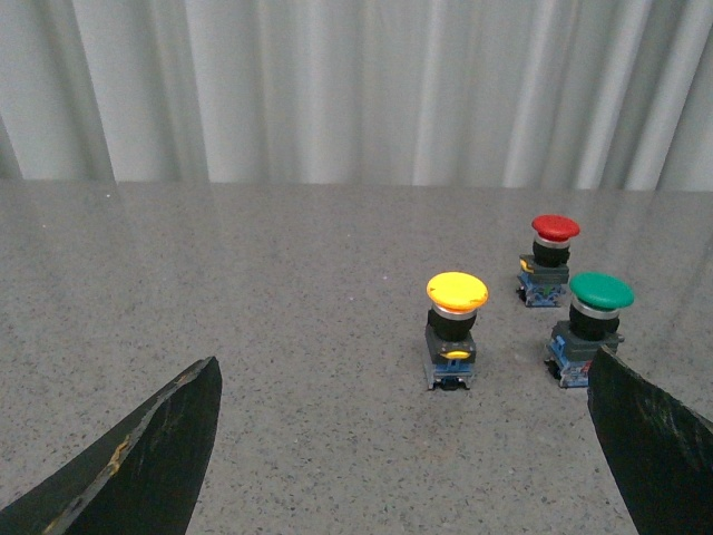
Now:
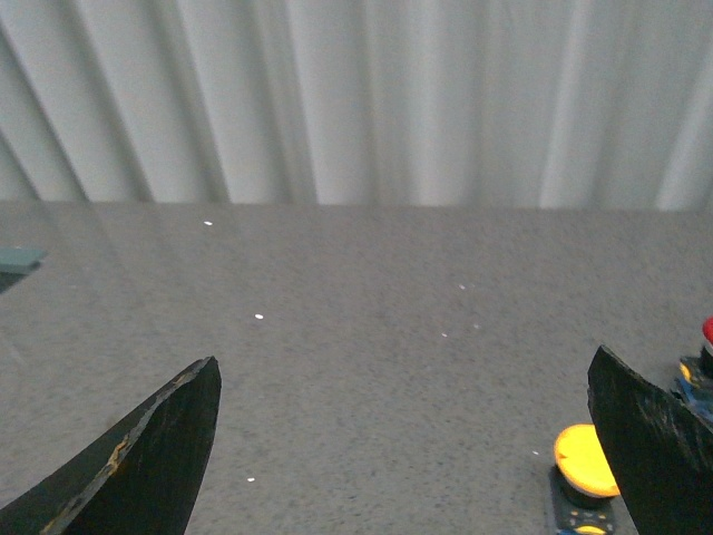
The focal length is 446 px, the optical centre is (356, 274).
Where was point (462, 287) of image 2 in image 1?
[349, 235]
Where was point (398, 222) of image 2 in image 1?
[288, 195]
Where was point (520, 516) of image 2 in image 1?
[404, 374]
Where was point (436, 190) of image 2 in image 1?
[323, 169]
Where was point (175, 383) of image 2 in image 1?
on the gripper
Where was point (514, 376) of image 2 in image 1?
[395, 289]
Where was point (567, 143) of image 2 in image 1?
[432, 128]
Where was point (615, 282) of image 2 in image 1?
[474, 229]
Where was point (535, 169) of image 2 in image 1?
[408, 151]
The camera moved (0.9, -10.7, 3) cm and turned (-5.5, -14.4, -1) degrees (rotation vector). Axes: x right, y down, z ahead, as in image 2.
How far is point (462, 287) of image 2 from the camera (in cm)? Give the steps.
In image 1: (349, 235)
Lens distortion: small
Corrected for the turn = (349, 235) rotated by (5.5, 14.4, 1) degrees = (465, 190)
Shift in y = 190 - 287 = -97 px
Pixels from centre = 190 - 274 = -84 px
Depth = (focal length · move down - pixels from centre · move ahead) / shift = (446 · (-10.7) - (-84) · 3) / (-97) = (-4772.2 - (-252)) / (-97) = -4520.2 / (-97) = 46.6 cm
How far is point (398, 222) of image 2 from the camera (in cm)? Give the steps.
In image 1: (288, 195)
Lens distortion: small
Corrected for the turn = (288, 195) rotated by (5.5, 14.4, 1) degrees = (402, 150)
Shift in y = 150 - 222 = -72 px
Pixels from centre = 150 - 274 = -124 px
Depth = (focal length · move down - pixels from centre · move ahead) / shift = (446 · (-10.7) - (-124) · 3) / (-72) = (-4772.2 - (-372)) / (-72) = -4400.2 / (-72) = 61.1 cm
